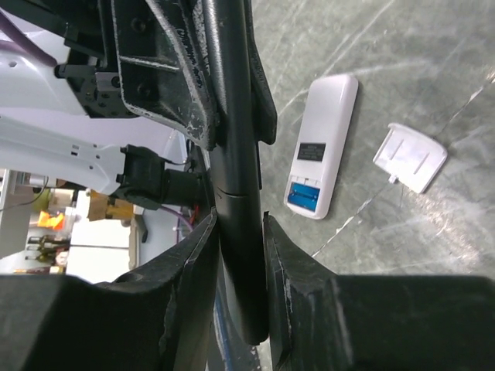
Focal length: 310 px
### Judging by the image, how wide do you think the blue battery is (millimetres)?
approx. 20 mm

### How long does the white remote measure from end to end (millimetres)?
approx. 132 mm

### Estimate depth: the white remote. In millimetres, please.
approx. 274 mm

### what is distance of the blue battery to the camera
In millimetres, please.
approx. 286 mm

